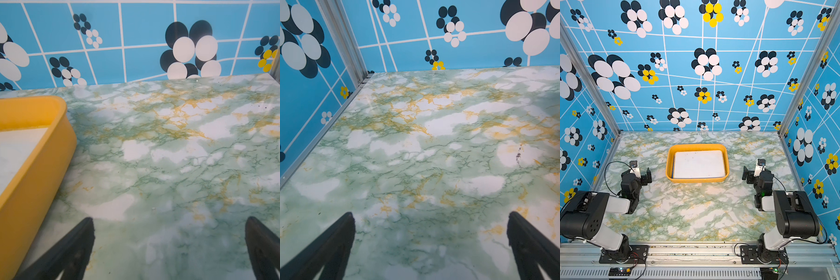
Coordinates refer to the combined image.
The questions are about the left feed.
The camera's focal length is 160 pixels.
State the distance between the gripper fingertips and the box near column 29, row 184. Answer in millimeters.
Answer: 134 millimeters
